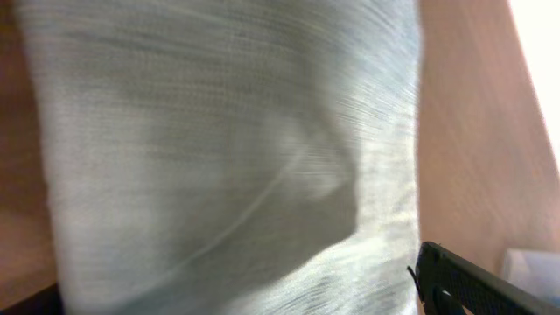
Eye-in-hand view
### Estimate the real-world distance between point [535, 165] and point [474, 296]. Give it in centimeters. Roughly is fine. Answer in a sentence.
Point [474, 296] lies at a distance from point [535, 165] of about 53 centimeters.

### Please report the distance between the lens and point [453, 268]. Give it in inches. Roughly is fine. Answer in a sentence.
The distance between the lens and point [453, 268] is 3 inches.

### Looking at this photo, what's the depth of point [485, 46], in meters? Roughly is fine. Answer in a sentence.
From the lens, point [485, 46] is about 0.34 meters away.

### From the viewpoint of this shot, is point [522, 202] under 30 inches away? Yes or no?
Yes

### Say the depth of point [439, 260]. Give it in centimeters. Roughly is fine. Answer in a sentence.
Point [439, 260] has a depth from the camera of 8 centimeters.

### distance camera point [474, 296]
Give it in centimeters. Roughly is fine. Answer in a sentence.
From where the picture was taken, point [474, 296] is about 7 centimeters away.

